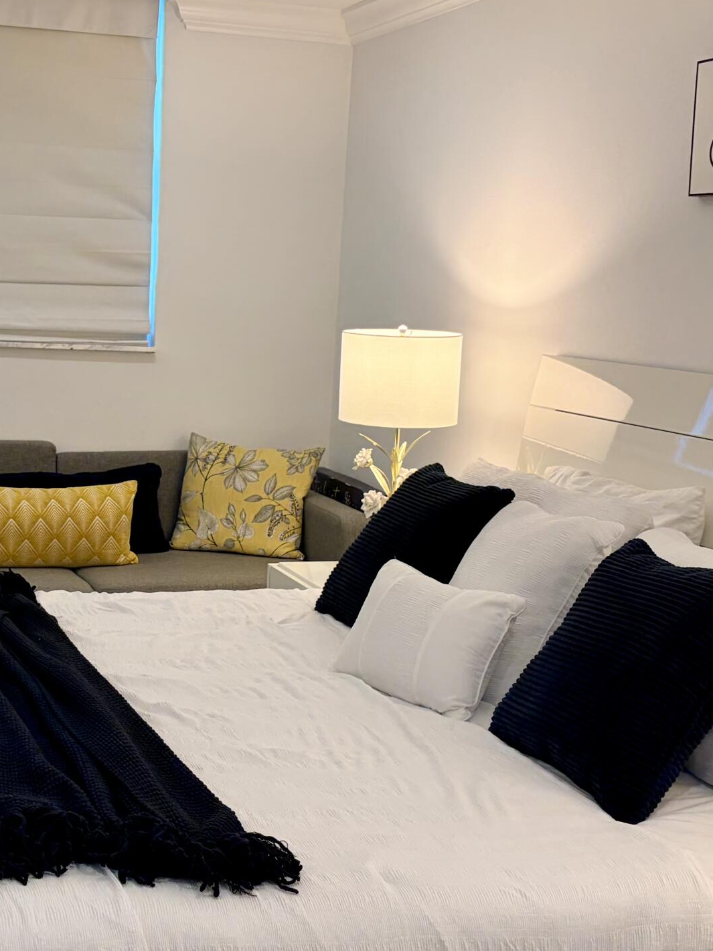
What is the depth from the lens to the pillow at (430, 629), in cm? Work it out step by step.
Edges: (364, 601), (491, 662)
Real span parallel to the image plane ≈ 28.4 cm
Apparent span = √((491 - 364)² + (662 - 601)²) = 141 px
Focal length ≈ 1510 px
Distance = focal length × real span / apparent span = 1510 × 28.4 / 141 = 304.1 cm
